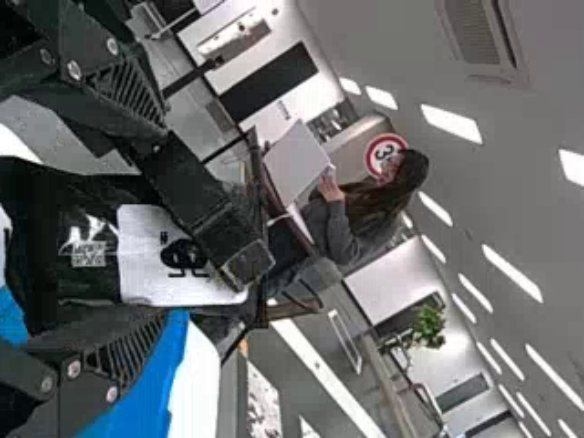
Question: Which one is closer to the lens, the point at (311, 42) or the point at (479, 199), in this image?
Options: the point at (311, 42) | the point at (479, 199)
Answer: the point at (479, 199)

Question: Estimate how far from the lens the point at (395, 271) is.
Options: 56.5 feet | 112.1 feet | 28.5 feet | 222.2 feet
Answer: 28.5 feet

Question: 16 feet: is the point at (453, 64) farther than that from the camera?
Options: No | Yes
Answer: No

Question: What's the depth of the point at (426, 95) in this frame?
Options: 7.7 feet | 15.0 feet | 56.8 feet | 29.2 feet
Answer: 15.0 feet

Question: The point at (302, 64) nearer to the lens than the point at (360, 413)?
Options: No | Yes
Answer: No

